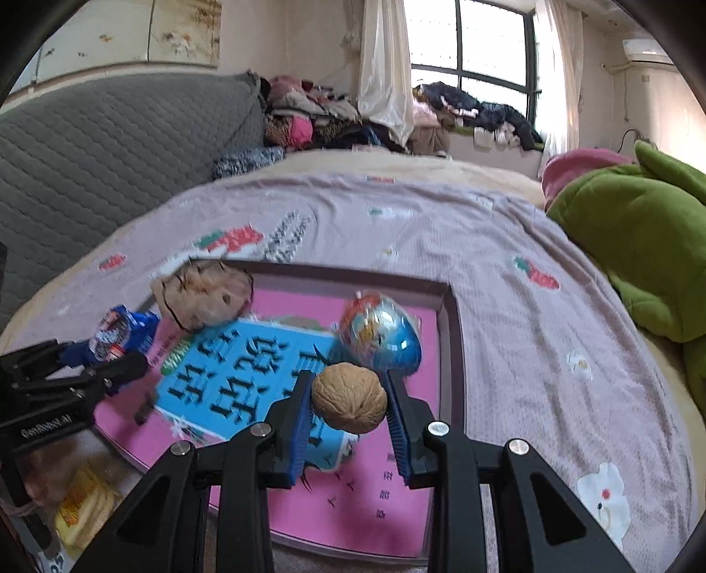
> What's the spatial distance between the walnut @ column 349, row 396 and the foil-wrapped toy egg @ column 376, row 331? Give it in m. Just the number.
0.082
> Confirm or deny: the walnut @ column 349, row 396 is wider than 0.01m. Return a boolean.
true
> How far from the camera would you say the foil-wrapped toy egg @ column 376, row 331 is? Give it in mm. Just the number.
175
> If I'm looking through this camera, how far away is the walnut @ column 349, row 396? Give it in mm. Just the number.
97
